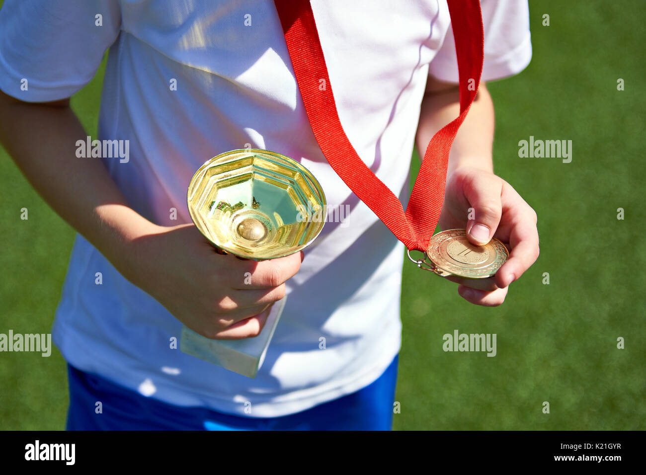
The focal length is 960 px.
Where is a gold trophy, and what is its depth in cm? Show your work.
Position in the image: (252, 230)
Edge pixels: (228, 367), (265, 150)
Size in the image = √((265 - 228)² + (367 - 150)²) = 220 px
True size ≈ 15.1 cm
Distance = focal length · true size / size in the image = 960 · 15.1 / 220 = 65.9 cm
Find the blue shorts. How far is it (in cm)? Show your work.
Position in the image: (198, 417)
Edge pixels: (68, 410), (391, 410)
Size in the image = 391 - 68 = 323 px
True size ≈ 26.3 cm
Distance = focal length · true size / size in the image = 960 · 26.3 / 323 = 78.2 cm
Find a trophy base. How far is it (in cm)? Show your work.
Position in the image: (234, 350)
Edge pixels: (183, 352), (273, 335)
Size in the image = √((273 - 183)² + (352 - 335)²) = 92 px
True size ≈ 6.7 cm
Distance = focal length · true size / size in the image = 960 · 6.7 / 92 = 69.9 cm
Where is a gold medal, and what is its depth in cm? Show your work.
Position in the image: (462, 255)
Edge pixels: (408, 254), (506, 258)
Size in the image = √((506 - 408)² + (258 - 254)²) = 98 px
True size ≈ 7.5 cm
Distance = focal length · true size / size in the image = 960 · 7.5 / 98 = 73.5 cm
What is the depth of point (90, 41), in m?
0.653
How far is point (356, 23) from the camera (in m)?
0.671
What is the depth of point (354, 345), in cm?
79.6
